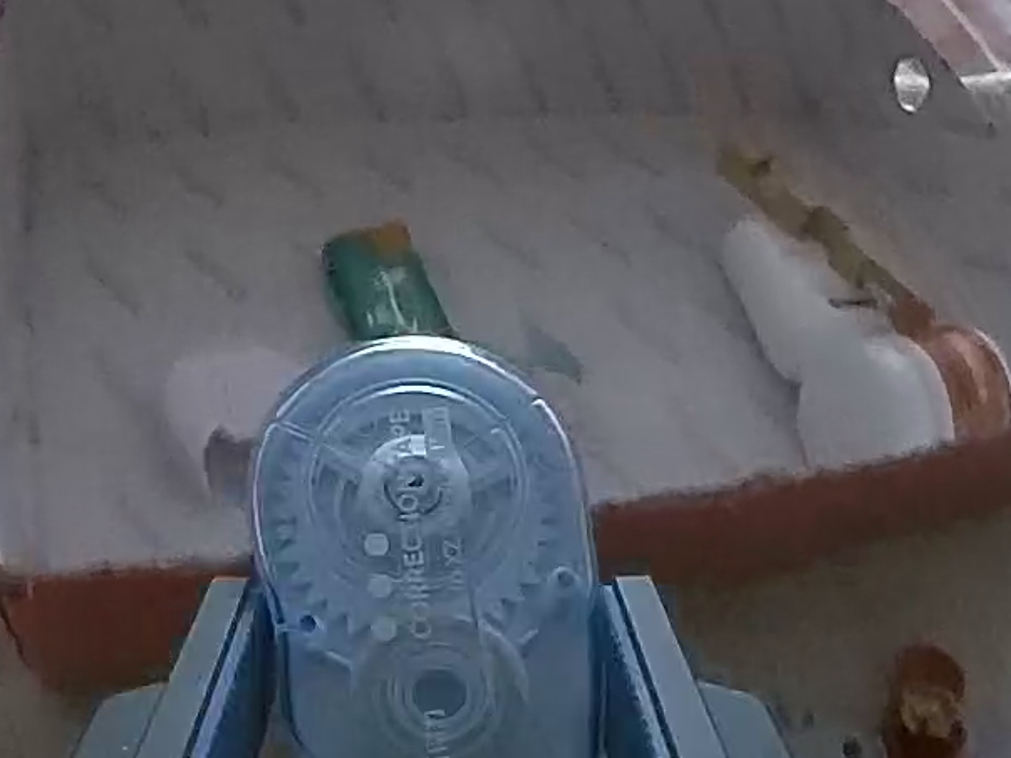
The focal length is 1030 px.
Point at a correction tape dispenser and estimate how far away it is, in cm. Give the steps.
Location: (431, 641)
Edges: (283, 678), (593, 626)
Size in pixels = sqrt((593 - 283)**2 + (678 - 626)**2) = 314 px
Real size ~ 3.5 cm
Depth = focal length * real size / size in pixels = 1030 * 3.5 / 314 = 11.5 cm
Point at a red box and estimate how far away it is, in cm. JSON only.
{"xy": [859, 515], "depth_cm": 21.7}
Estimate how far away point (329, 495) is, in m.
0.12
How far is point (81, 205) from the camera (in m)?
0.27
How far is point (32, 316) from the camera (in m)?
0.24
